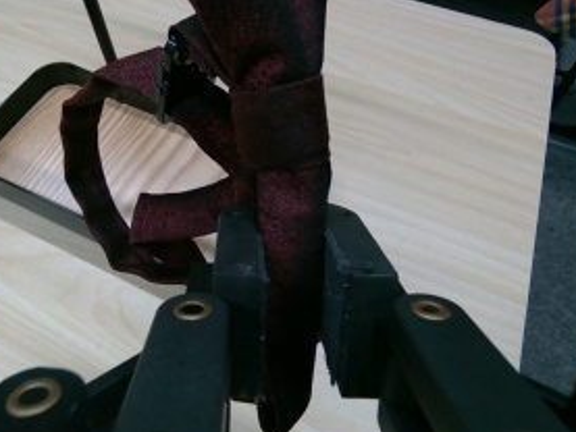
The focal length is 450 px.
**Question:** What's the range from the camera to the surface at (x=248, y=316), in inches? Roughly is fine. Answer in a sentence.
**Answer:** Seen from the camera, the surface at (x=248, y=316) lies at a depth of 3in.

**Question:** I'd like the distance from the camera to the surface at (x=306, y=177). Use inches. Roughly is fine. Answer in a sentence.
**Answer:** In camera coordinates, the surface at (x=306, y=177) has a depth of 3in.

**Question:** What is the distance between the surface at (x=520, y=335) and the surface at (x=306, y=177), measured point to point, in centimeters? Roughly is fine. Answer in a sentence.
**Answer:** As the crow flies, the surface at (x=520, y=335) to the surface at (x=306, y=177) is 23cm.

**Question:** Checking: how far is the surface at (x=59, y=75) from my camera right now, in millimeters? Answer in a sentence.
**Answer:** In this image, the depth of the surface at (x=59, y=75) is roughly 307mm.

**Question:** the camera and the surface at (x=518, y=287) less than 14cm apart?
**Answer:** nope

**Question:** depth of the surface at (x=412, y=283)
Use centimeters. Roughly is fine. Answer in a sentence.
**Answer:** From the viewpoint of this photo, the surface at (x=412, y=283) is 27cm away.

